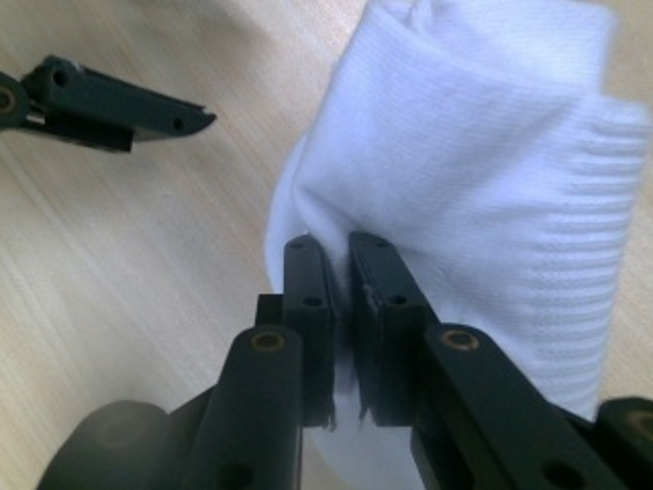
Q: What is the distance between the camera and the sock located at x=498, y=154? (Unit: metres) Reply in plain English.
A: In this image, the depth of the sock located at x=498, y=154 is roughly 0.099 m.
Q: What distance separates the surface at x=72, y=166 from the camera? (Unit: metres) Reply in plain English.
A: In this image, the depth of the surface at x=72, y=166 is roughly 0.145 m.
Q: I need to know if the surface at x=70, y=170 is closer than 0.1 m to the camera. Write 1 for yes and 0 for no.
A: 0
